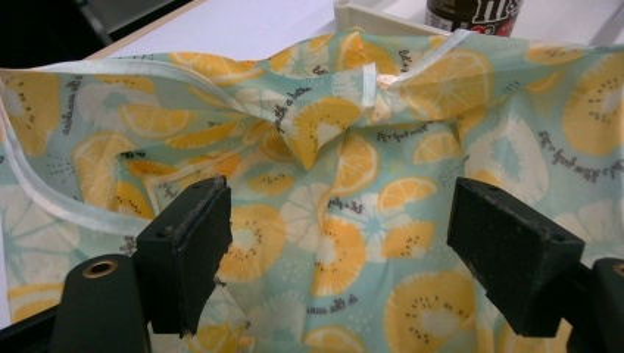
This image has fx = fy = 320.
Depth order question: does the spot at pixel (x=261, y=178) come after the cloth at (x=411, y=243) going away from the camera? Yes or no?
Yes.
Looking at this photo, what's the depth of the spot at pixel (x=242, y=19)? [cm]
35.8 cm.
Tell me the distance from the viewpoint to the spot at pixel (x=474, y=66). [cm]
16.9 cm.
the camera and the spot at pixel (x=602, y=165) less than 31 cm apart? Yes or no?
Yes.
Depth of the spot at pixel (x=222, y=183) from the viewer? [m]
0.095 m.
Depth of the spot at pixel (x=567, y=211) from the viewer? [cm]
13.3 cm.
